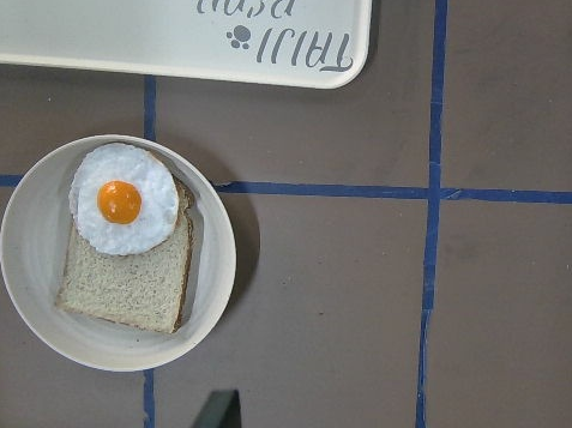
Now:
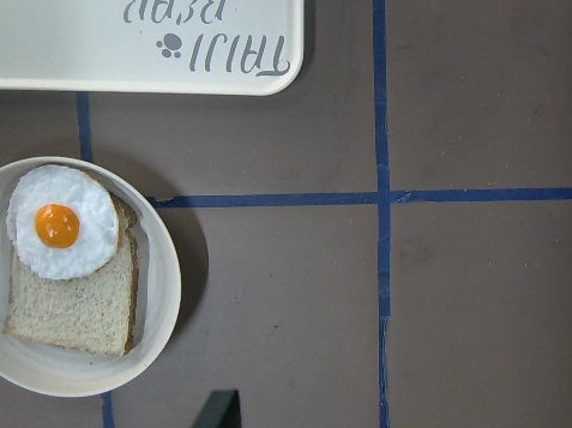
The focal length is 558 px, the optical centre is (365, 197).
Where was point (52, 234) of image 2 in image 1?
[114, 210]
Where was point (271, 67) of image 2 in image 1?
[335, 63]
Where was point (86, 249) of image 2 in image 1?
[146, 227]
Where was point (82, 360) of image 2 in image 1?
[129, 336]
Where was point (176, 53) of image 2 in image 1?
[245, 44]
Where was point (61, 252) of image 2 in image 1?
[121, 228]
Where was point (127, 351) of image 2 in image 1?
[176, 330]
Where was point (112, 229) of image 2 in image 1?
[171, 209]
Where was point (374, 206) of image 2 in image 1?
[424, 202]
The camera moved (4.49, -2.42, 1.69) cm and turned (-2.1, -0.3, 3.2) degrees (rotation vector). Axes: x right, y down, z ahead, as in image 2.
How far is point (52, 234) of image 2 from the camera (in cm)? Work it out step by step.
Match in image 1: (114, 210)
Lens distortion: small
With the camera's turn undone = (114, 210) rotated by (2.1, 0.3, -3.2) degrees = (118, 203)
Disparity in x = 118 - 52 = 66 px
Pixels from centre = 118 - 365 = -247 px
Depth = (focal length · move right - pixels from centre · move ahead) / disparity = (558 · 4.49 - (-247) · 1.69) / 66 = (2505.42 - (-417.43)) / 66 = 2922.85 / 66 = 44.3 cm
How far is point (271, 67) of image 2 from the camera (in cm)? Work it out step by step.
Match in image 1: (335, 63)
Lens distortion: small
With the camera's turn undone = (335, 63) rotated by (2.1, 0.3, -3.2) degrees = (330, 43)
Disparity in x = 330 - 271 = 59 px
Pixels from centre = 330 - 365 = -35 px
Depth = (focal length · move right - pixels from centre · move ahead) / disparity = (558 · 4.49 - (-35) · 1.69) / 59 = (2505.42 - (-59.15)) / 59 = 2564.57 / 59 = 43.5 cm
